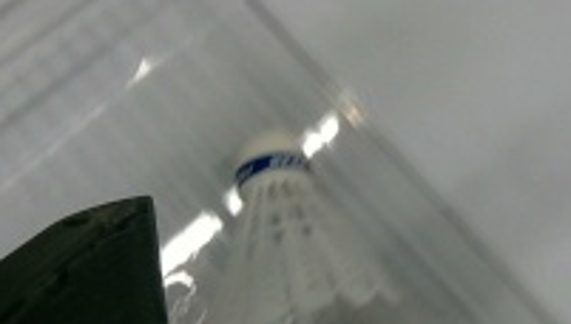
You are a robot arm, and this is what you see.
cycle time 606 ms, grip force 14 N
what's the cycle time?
The cycle time is 606 ms.
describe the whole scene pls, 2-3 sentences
A white shuttlecock with a blue band sits in or behind clear, shiny plastic, with its rounded tip towards the top of the image. A dark gripper finger shows at the lower left. The background is plain grey and the photo is blurry, with bright reflections on the plastic.
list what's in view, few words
shuttlecock, clear plastic, dark gripper finger
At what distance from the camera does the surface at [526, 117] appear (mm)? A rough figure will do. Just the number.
215
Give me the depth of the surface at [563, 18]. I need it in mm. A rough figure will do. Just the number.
223
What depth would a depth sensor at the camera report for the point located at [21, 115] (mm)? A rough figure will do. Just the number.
251
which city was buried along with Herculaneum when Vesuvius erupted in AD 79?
Pompeii
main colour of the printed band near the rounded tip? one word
Blue
